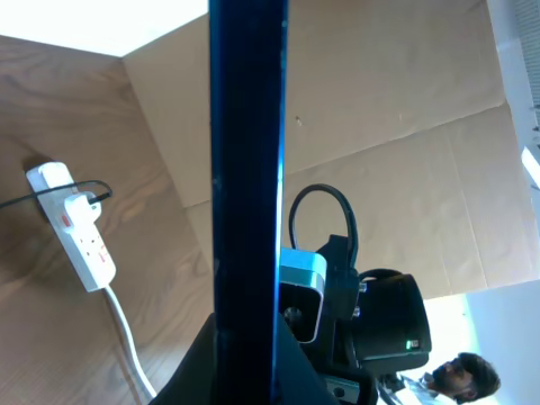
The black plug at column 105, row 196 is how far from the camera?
0.557 metres.
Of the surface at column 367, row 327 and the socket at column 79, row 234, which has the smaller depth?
The surface at column 367, row 327.
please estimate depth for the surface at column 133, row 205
0.753 metres.
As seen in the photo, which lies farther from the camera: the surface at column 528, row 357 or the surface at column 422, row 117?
The surface at column 528, row 357.
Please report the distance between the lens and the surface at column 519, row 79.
2.675 metres.
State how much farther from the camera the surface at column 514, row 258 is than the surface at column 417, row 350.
0.582 metres.
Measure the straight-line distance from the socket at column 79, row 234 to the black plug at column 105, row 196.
0.069 metres.
